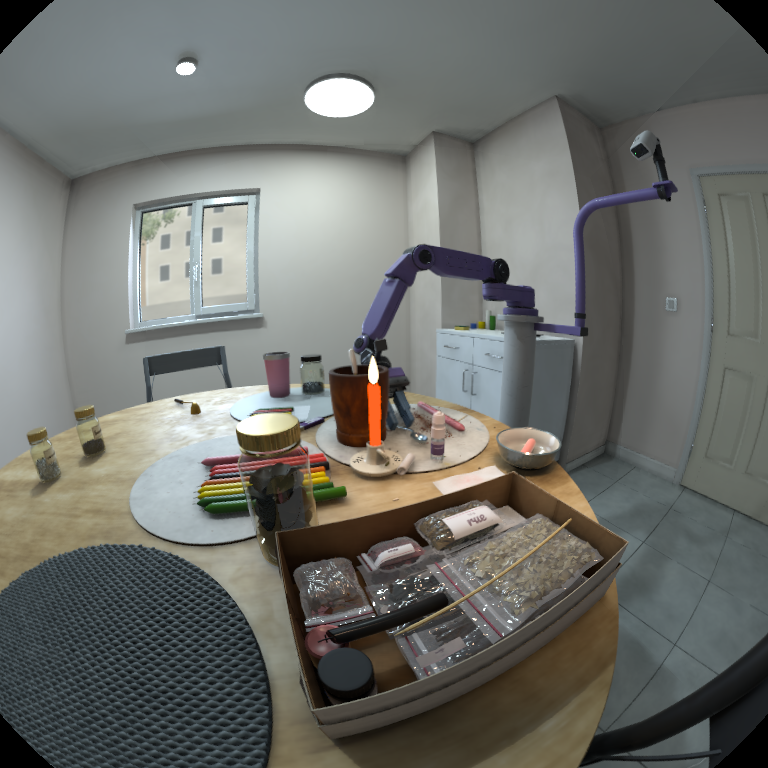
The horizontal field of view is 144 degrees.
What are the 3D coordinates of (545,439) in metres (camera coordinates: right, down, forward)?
(0.277, 0.095, 0.467)

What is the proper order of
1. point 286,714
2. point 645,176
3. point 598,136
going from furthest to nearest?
point 598,136 → point 645,176 → point 286,714

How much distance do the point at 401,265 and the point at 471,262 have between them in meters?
0.23

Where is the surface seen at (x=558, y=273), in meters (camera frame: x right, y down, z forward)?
(1.081, -0.685, 1.593)

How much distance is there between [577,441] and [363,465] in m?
1.81

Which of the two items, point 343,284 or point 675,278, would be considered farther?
point 343,284

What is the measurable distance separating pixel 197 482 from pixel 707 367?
2.34 m

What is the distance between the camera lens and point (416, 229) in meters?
2.39

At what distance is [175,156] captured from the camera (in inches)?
63.80

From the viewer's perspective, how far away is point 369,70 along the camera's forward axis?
1132 millimetres

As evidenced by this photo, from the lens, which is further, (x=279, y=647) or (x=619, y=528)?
(x=619, y=528)

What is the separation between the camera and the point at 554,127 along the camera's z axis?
1252mm

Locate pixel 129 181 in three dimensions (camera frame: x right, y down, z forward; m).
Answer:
(-2.139, -1.702, 1.512)

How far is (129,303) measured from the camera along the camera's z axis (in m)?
1.80

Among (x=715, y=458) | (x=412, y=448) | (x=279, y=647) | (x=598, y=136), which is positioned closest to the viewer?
(x=279, y=647)

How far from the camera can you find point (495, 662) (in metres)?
0.12

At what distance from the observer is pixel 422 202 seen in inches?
87.54

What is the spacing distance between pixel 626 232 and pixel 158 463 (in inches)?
103.65

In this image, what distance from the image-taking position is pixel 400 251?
8.342 feet

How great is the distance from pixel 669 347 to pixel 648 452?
735 millimetres

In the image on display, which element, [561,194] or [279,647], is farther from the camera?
[561,194]

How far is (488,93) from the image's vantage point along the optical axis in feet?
4.21

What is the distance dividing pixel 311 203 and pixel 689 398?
3.12 metres
